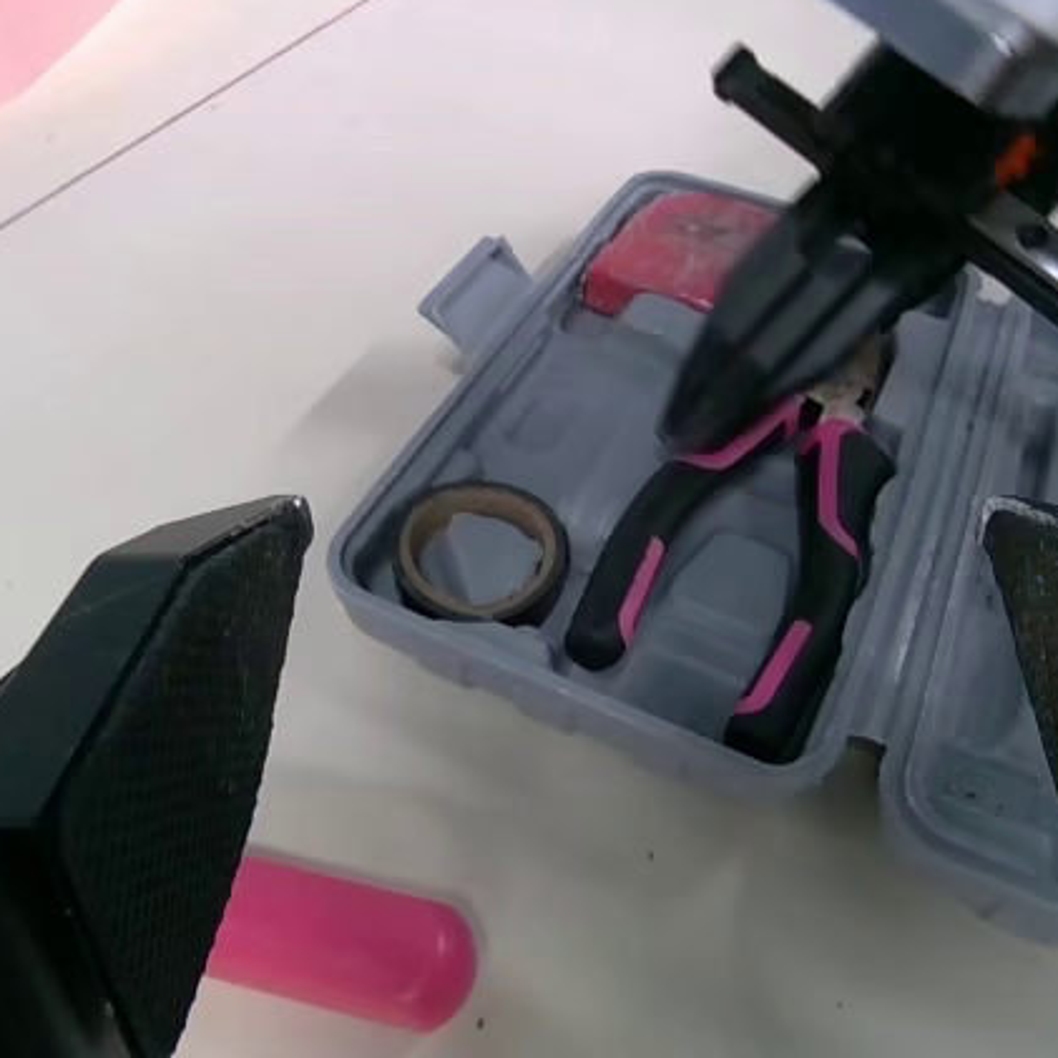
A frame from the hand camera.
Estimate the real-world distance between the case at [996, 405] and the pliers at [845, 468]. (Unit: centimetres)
5.6 centimetres
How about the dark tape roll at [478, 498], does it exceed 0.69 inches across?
Yep
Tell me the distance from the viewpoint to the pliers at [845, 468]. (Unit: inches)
9.9 inches
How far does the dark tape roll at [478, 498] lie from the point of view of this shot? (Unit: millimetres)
251 millimetres
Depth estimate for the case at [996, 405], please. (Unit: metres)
0.274 metres
